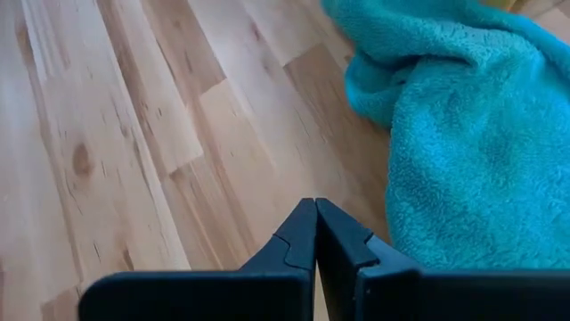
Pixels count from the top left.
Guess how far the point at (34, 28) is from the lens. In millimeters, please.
319 mm.
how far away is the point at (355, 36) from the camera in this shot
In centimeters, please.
18.6 cm.
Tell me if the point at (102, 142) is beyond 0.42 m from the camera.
No.
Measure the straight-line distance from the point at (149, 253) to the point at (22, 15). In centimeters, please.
32.9 cm.
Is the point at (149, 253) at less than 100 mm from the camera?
No.
